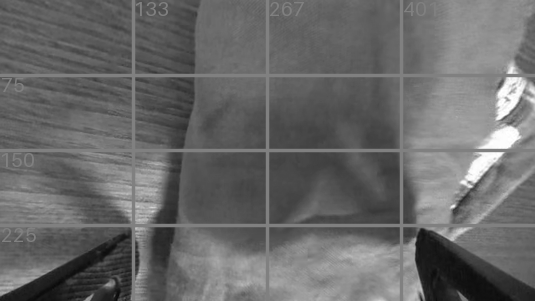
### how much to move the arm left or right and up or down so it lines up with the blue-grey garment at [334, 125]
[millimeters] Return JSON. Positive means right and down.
{"right_mm": 27, "down_mm": -35}

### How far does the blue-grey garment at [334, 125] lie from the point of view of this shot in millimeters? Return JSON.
{"estimate_mm": 107}

